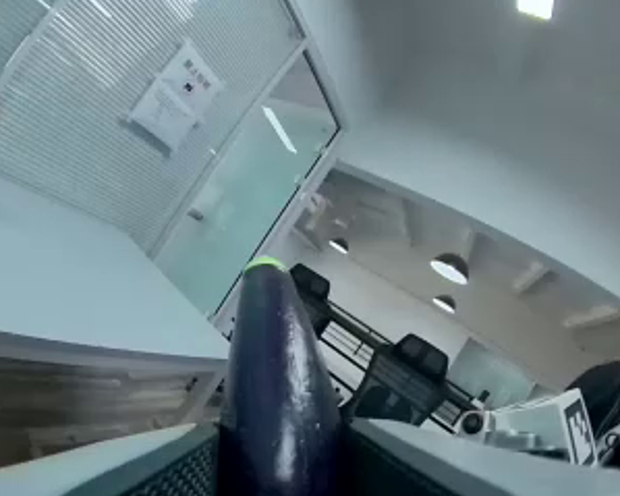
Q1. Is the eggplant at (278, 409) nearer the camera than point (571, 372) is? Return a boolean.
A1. true

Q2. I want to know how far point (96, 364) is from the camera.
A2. 0.53 m

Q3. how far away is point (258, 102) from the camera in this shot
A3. 1.88 m

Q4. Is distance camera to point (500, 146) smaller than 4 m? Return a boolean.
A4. true

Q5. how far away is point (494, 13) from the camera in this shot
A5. 1.95 m

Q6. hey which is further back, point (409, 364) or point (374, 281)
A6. point (374, 281)

